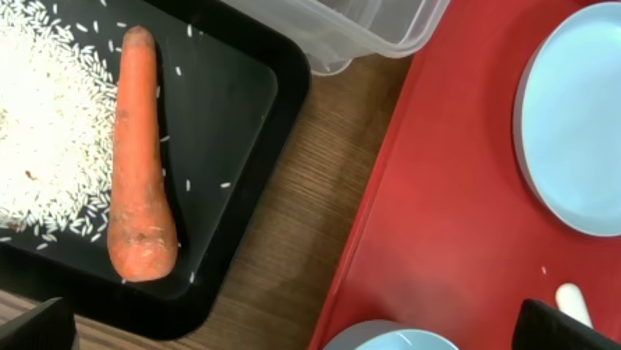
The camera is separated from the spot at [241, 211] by 283 millimeters.
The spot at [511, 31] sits 351 millimeters from the camera.
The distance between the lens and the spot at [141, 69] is 256 millimeters.
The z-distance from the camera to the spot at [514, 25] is 351 millimeters.
